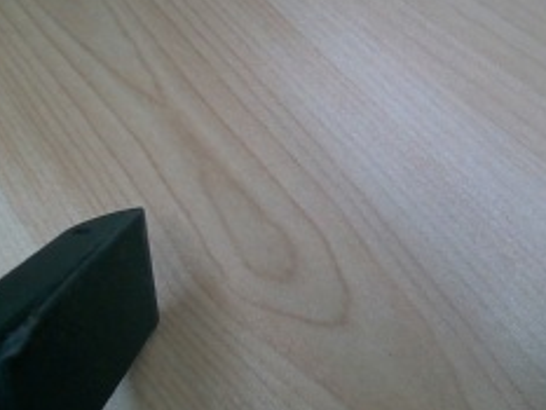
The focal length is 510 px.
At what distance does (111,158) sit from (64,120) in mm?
21

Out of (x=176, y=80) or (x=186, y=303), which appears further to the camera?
(x=176, y=80)

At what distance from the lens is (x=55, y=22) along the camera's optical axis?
0.18m

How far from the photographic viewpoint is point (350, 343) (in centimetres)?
12.2

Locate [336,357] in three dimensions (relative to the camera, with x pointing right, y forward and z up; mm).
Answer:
(15, 121, -36)

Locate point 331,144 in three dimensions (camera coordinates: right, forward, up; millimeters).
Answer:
(17, 145, 18)

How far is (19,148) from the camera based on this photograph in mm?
160

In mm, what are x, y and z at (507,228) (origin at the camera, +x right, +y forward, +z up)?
(62, 127, -6)

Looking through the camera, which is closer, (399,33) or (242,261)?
(242,261)

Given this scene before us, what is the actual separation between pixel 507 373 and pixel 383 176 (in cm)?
5.9

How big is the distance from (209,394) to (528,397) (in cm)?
7.3

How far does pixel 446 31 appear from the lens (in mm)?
157

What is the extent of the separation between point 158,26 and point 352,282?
4.26 inches

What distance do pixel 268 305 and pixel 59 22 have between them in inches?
4.84

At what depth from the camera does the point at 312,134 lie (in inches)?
5.82

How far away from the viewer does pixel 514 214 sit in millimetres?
128

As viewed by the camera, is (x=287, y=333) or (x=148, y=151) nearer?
(x=287, y=333)

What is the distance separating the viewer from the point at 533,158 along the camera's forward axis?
0.13 meters

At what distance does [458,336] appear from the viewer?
11.8 centimetres

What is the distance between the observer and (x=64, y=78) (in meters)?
0.17

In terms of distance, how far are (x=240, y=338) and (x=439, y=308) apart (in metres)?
0.05
